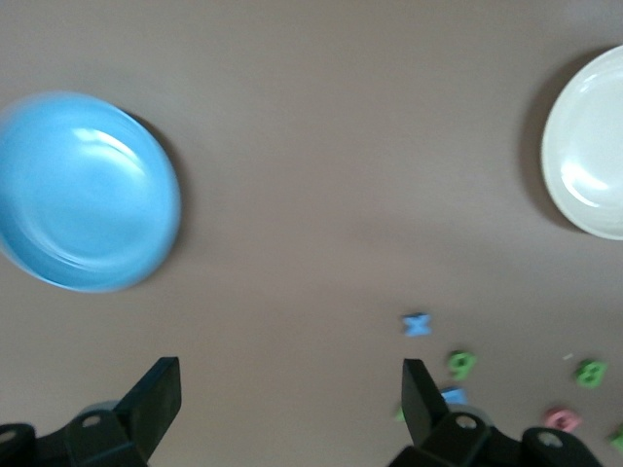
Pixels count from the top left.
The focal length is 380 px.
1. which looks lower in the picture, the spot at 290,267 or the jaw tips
The jaw tips
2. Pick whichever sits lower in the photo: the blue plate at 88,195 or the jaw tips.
The jaw tips
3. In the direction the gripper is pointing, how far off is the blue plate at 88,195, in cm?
25.1 cm
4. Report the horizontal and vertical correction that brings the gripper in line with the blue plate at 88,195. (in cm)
Left: 23.6 cm, then up: 8.7 cm
